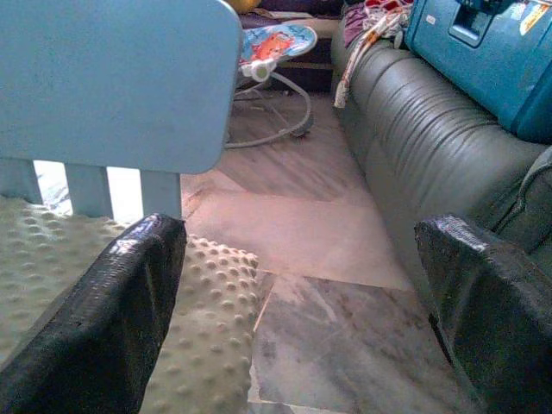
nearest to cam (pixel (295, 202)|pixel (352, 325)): pixel (352, 325)
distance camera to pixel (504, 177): 513 mm
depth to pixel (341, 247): 982 mm
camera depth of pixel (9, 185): 426 mm
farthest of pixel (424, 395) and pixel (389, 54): pixel (389, 54)
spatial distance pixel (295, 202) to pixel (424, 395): 616 mm
